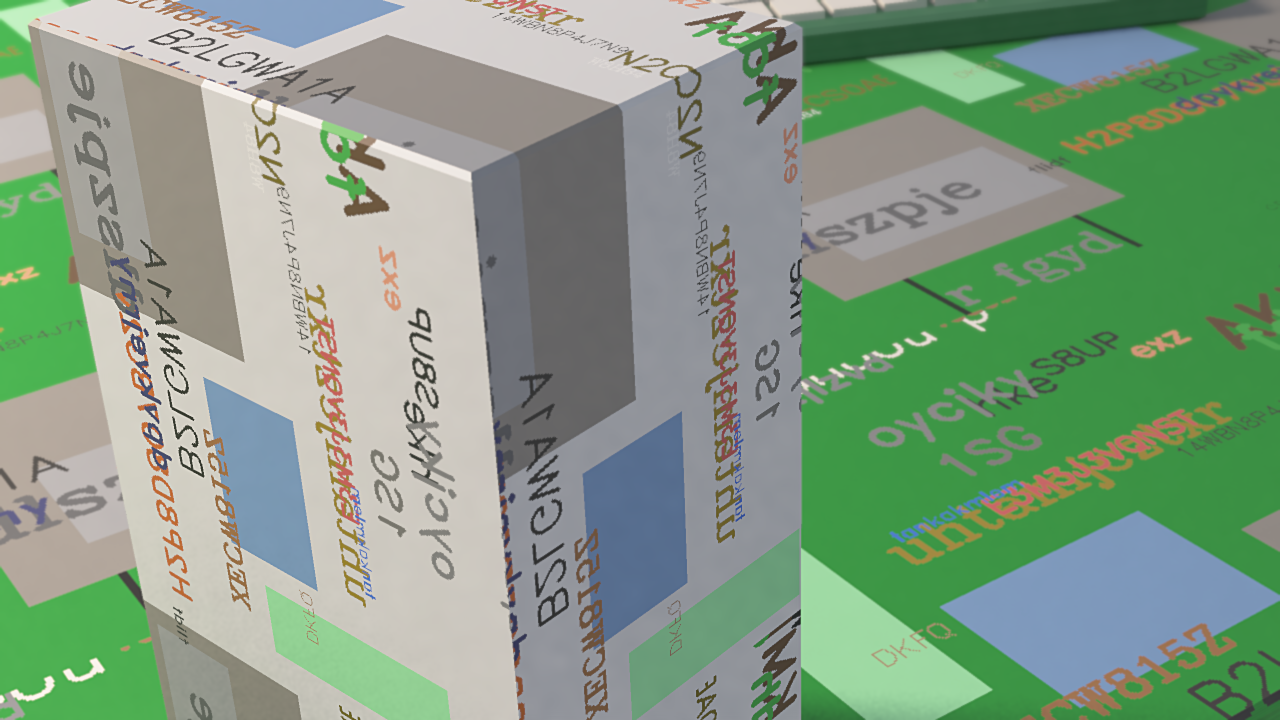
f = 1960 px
The estimated depth of the spot at pixel (731, 514) from the camera is 29.8 centimeters.
In camera coordinates, the spot at pixel (323, 432) has a depth of 27.7 centimeters.
In camera coordinates, the spot at pixel (122, 528) has a depth of 45.9 centimeters.
The depth of the spot at pixel (657, 642) is 29.3 centimeters.
